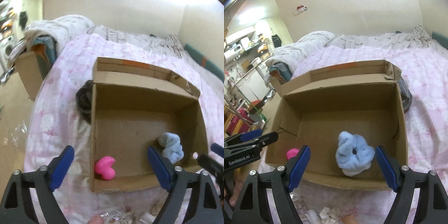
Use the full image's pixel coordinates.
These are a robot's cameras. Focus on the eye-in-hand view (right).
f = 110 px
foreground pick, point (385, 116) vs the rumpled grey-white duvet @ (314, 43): point (385, 116)
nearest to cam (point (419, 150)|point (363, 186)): point (363, 186)
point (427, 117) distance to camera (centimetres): 21.3
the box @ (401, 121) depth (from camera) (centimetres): 14.7
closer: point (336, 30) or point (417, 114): point (417, 114)
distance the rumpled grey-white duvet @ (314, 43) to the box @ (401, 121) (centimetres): 91.8
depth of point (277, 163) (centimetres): 21.9
